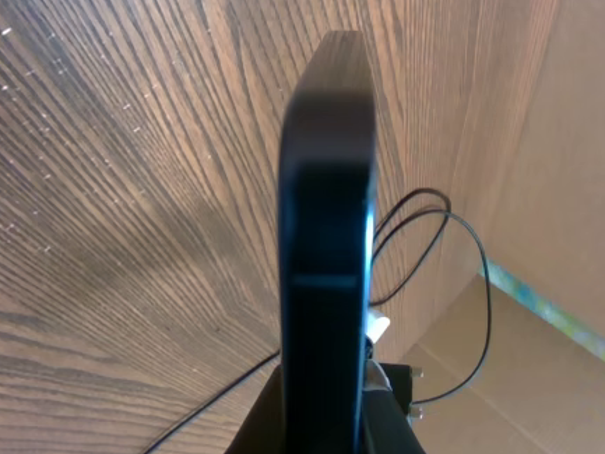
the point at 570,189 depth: 657 millimeters.
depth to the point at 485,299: 1004 millimeters.
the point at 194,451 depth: 473 millimeters.
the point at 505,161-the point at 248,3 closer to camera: The point at 248,3.
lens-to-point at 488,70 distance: 445 millimeters.
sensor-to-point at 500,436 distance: 866 millimeters.
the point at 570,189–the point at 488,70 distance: 314 millimeters.
